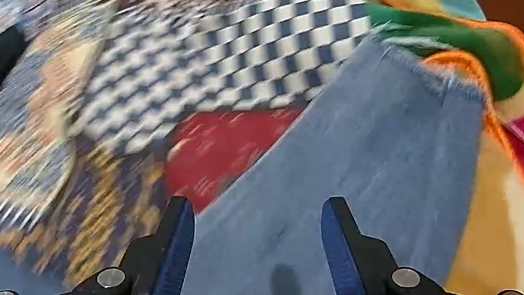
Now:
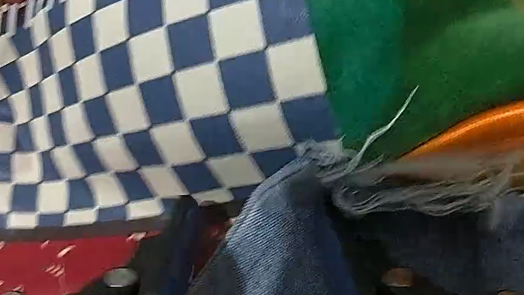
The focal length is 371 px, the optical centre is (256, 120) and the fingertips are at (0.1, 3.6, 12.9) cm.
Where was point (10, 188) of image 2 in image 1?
[204, 89]
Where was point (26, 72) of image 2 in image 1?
[225, 35]
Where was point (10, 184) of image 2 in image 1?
[204, 87]
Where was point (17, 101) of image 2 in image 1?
[216, 49]
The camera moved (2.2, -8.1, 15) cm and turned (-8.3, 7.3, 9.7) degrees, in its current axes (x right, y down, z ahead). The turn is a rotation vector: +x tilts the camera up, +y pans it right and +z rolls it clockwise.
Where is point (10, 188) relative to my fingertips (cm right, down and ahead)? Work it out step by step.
Match in image 1: (204, 89)
Lens distortion: too large to triangulate
Depth by eye ≈ 13.8 cm
Right of the camera ≈ -11.1 cm
Down from the camera ≈ 3.1 cm
From the fingertips = (right, down, depth) − fingertips = (-11.1, 3.1, 13.8) − (0.1, 3.6, 12.9) = (-11.2, -0.5, 0.9) cm
Would the fingertips close on that exact spot? no
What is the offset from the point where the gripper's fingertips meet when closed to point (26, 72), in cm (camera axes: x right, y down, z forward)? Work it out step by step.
Match in image 1: (225, 35)
Lens distortion: too large to triangulate
Depth by eye ≈ 14.4 cm
Right of the camera ≈ -10.5 cm
Down from the camera ≈ -2.2 cm
From the fingertips = (right, down, depth) − fingertips = (-10.5, -2.2, 14.4) − (0.1, 3.6, 12.9) = (-10.6, -5.8, 1.5) cm
Would the fingertips close on that exact spot? no
